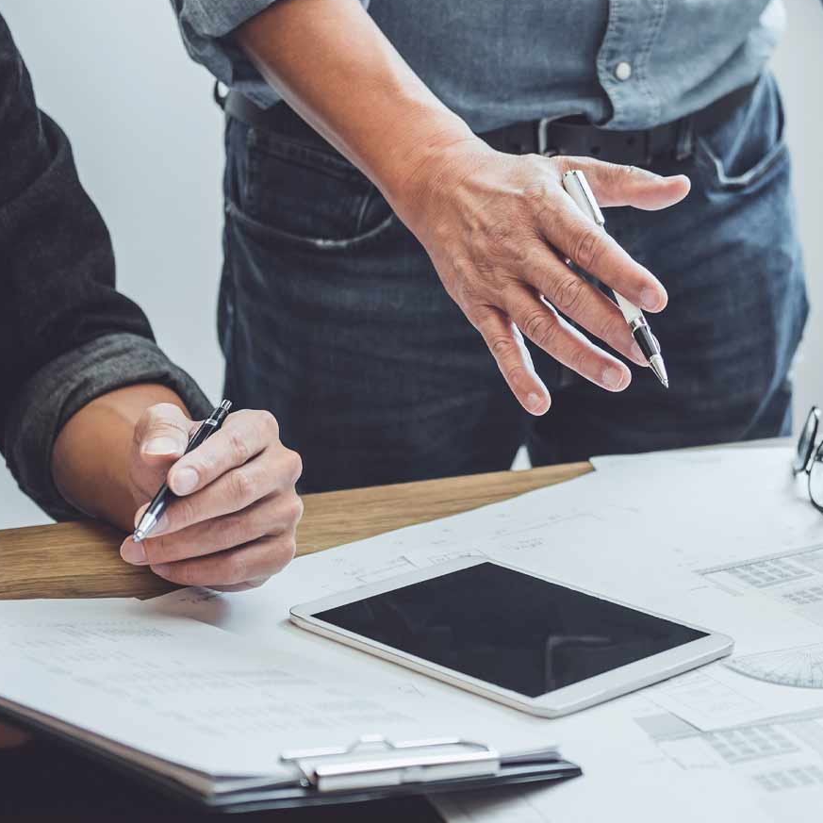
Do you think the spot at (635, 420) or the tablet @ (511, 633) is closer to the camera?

tablet @ (511, 633)

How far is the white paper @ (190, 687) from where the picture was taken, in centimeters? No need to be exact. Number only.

82

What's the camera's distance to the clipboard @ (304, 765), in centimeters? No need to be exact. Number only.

76

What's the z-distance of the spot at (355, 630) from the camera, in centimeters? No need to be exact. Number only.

90

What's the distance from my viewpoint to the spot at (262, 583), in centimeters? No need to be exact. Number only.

95

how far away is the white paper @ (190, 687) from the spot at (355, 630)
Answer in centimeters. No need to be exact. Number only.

9

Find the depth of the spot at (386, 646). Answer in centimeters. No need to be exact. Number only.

88

